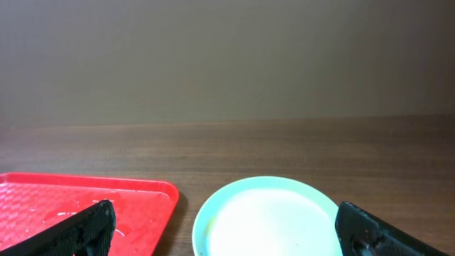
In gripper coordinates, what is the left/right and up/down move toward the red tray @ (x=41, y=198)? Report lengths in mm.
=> 319 millimeters to the left / 204 millimeters down
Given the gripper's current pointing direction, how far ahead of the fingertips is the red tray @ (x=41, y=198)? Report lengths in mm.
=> 234 millimeters
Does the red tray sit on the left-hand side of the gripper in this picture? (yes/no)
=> yes
